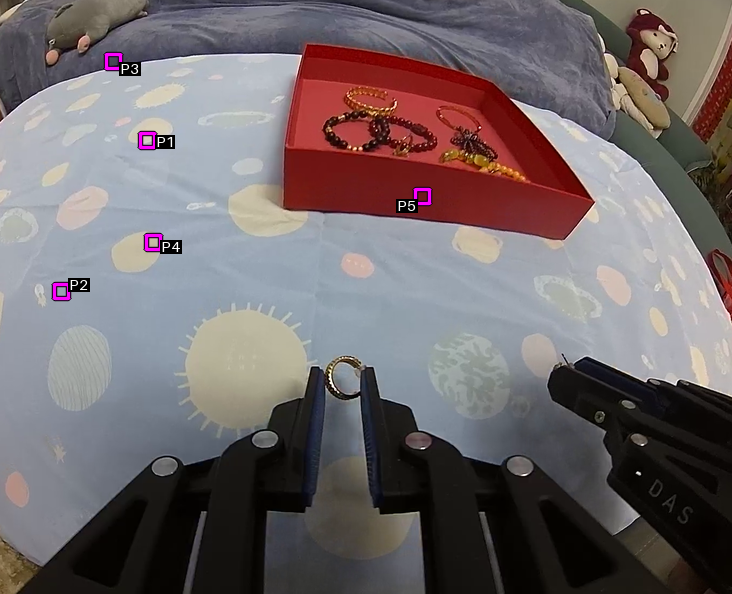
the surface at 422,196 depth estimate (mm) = 207
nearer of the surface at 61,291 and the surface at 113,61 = surface at 61,291
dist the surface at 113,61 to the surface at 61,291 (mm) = 905
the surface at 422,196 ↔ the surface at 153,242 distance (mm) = 174
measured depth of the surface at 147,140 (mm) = 224
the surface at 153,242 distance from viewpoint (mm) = 172
